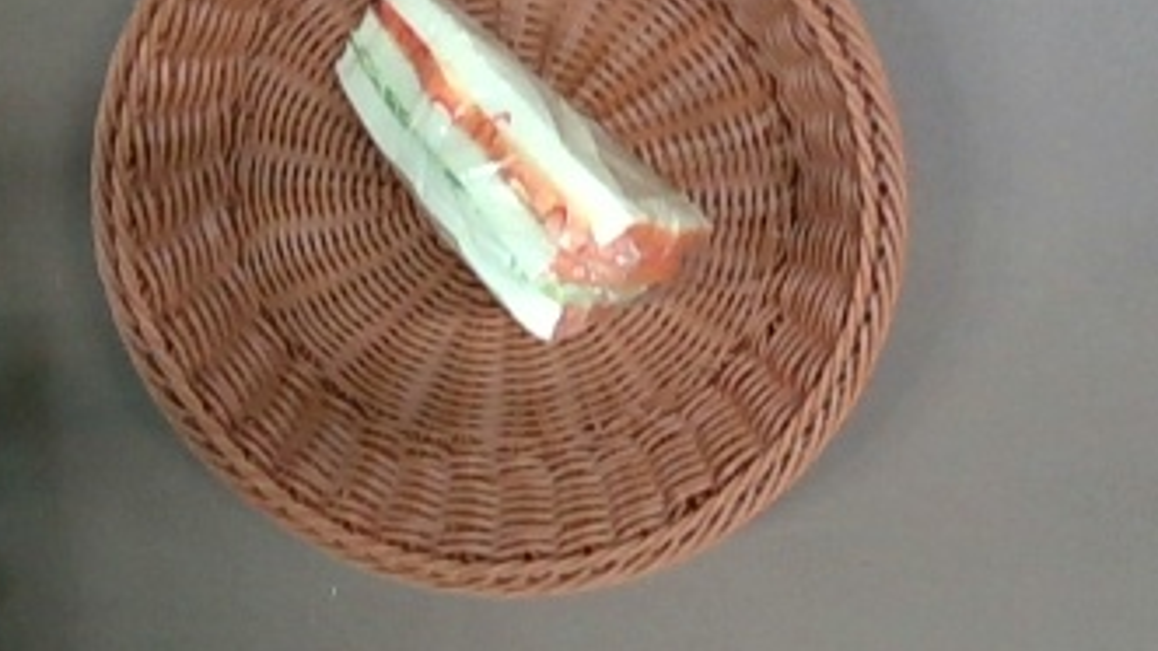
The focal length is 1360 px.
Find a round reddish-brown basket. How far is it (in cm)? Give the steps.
Location: (309, 334)
Endpoints: (96, 194), (904, 194)
Size in the image = 904 - 96 = 808 px
True size ~ 29.0 cm
Depth = focal length * true size / size in the image = 1360 * 29.0 / 808 = 48.8 cm
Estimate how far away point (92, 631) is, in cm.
57.7
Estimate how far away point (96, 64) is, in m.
0.535
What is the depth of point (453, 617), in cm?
56.9
